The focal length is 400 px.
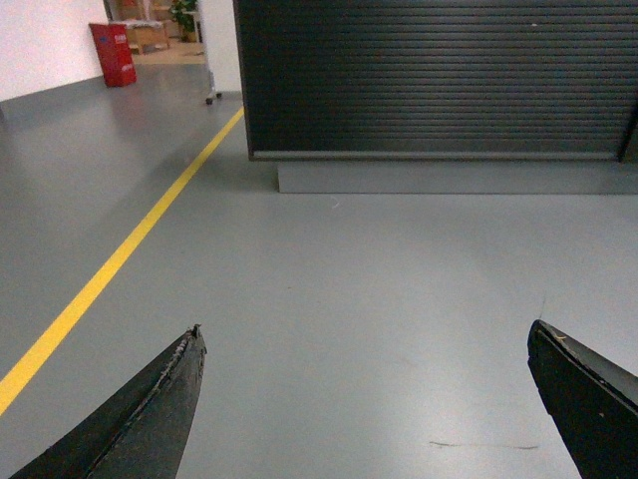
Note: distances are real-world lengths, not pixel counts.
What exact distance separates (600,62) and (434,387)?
4.085 ft

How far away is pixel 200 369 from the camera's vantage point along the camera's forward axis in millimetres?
101

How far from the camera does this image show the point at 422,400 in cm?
77.1

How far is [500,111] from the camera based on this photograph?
1415 mm

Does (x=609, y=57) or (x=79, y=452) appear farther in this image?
(x=609, y=57)

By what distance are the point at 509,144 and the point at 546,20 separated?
39.5 centimetres

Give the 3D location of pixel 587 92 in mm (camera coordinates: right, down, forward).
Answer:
(900, -542, 1385)

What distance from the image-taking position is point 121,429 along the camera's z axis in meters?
0.068

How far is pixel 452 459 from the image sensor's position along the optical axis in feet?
2.220

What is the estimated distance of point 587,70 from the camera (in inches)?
52.77

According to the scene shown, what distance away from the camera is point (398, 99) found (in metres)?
1.414

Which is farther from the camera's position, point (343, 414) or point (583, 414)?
point (343, 414)

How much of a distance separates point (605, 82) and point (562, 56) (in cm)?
18.7

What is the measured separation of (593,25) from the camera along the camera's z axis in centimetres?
126.1

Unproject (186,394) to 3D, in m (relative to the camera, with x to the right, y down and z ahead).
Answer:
(-0.032, 0.033, 0.090)

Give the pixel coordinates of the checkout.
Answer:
(439, 81)

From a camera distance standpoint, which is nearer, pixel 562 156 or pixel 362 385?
pixel 362 385

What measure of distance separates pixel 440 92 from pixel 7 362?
1430 millimetres
